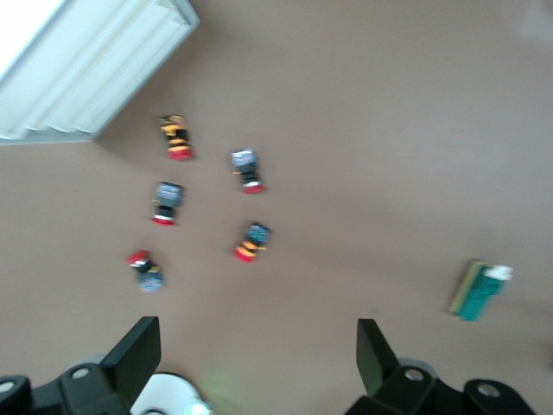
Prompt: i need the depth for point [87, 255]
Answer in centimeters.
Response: 65.4 cm, roughly.

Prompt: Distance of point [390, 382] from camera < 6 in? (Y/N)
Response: Y.

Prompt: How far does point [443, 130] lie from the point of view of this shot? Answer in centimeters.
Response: Roughly 62.4 cm.

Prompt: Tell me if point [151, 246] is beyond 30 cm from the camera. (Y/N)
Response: Y.

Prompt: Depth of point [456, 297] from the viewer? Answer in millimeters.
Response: Depth: 706 mm.

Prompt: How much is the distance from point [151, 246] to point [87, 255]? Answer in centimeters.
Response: They're about 12.8 cm apart.

